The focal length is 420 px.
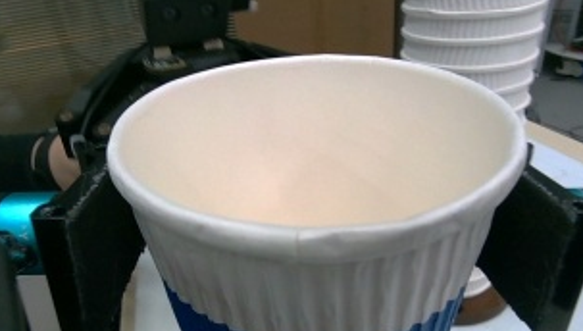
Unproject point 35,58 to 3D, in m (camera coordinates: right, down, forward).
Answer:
(-1.445, -0.604, 2.279)

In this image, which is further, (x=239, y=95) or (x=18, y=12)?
(x=18, y=12)

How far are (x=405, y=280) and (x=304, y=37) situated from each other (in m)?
1.90

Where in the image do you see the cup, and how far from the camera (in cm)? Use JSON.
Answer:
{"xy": [320, 239], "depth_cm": 5.2}

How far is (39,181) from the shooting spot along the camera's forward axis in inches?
11.57

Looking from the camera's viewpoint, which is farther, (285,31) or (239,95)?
(285,31)

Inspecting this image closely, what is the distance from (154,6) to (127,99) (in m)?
0.04

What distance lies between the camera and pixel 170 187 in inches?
3.30

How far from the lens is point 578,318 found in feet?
1.02

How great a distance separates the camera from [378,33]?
1.94 m

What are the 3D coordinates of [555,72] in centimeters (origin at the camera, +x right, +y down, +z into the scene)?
(164.7, -58.2, 273.7)

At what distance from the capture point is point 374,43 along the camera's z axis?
6.402ft

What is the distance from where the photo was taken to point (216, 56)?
0.21 metres

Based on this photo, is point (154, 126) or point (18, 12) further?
point (18, 12)

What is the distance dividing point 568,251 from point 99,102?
178 mm

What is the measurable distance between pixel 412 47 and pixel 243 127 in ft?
0.63

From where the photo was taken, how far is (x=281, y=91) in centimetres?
10.4

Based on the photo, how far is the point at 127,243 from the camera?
3.29 inches
